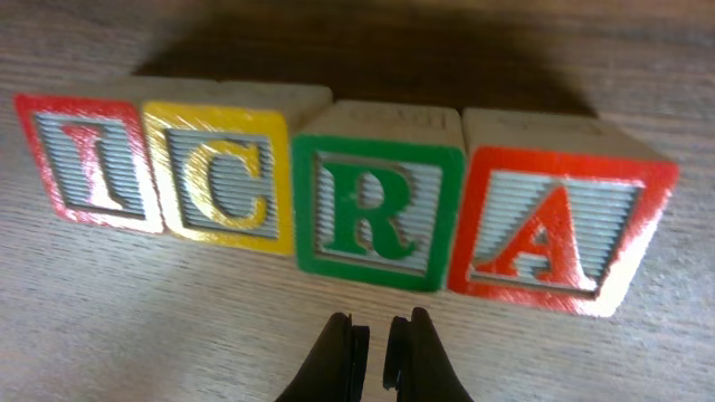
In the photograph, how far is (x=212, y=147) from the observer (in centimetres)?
7.1

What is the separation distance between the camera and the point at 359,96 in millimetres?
89

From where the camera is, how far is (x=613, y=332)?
10.1 centimetres

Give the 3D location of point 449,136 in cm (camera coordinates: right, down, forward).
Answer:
(1.7, -1.1, 6.5)

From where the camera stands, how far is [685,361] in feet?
0.328

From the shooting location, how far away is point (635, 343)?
101 millimetres

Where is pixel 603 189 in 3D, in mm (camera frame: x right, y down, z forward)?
(41, -2, 59)

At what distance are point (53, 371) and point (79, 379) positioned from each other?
0.016 meters

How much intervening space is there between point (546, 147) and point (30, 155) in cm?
15.4

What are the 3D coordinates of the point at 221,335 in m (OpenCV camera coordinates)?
(-0.051, 0.052, 0.139)

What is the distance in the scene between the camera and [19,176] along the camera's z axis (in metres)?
0.127

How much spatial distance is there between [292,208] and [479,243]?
0.037 m

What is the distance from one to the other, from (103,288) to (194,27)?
0.112m

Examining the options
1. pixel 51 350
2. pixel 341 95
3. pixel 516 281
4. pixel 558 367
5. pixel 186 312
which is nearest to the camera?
pixel 516 281

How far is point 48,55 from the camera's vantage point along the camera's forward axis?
103 mm

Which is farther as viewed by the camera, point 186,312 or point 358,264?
point 186,312

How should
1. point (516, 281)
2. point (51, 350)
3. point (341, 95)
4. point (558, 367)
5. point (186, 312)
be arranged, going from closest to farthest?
point (516, 281), point (341, 95), point (558, 367), point (186, 312), point (51, 350)

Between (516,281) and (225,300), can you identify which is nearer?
(516,281)

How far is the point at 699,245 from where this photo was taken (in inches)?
3.40

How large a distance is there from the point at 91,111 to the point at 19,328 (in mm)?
162

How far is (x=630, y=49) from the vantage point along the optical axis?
0.240 ft

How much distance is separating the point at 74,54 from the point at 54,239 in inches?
2.97

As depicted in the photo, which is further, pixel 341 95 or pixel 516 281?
pixel 341 95
